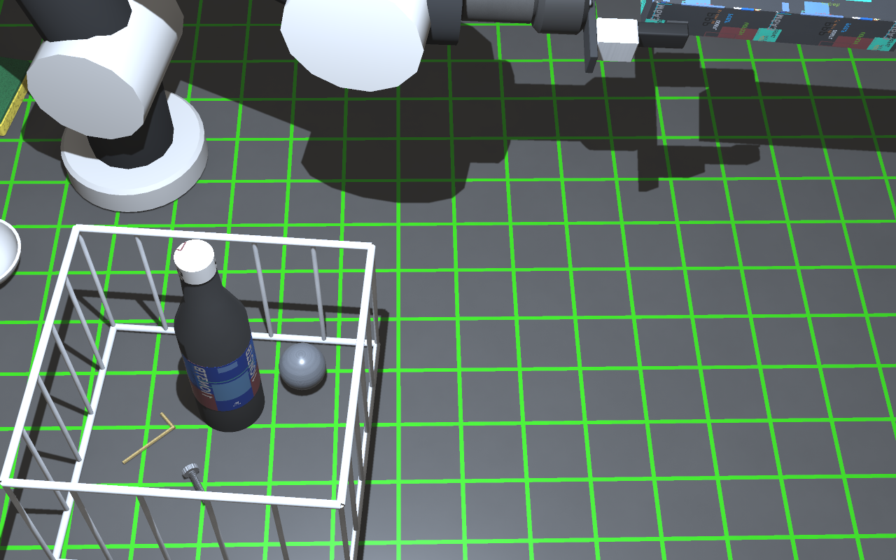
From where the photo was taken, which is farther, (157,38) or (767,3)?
(157,38)

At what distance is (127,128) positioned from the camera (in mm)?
1154

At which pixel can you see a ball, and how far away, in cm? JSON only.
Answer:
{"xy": [302, 366], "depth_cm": 111.0}

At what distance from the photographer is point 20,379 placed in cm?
114.2

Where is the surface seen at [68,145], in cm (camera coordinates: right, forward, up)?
(-38.2, 125.4, 13.5)

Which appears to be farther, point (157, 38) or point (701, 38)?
point (701, 38)

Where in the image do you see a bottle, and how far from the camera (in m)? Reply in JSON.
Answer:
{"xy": [215, 343], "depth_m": 0.997}

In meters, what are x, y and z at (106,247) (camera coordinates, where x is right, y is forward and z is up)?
(-0.336, 1.227, 0.032)

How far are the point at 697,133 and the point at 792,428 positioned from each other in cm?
35.3

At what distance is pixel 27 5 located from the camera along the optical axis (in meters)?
1.071

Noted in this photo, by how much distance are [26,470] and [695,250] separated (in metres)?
0.661

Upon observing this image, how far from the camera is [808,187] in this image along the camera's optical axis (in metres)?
1.287

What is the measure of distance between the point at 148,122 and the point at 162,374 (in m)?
0.246

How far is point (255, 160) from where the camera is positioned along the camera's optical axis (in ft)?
4.241

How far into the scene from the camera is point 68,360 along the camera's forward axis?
3.404ft

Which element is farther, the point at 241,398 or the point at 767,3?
the point at 241,398

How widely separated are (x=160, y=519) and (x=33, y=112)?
0.500 m

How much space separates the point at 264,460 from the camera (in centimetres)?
110.1

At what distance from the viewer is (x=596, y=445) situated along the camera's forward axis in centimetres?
111.6
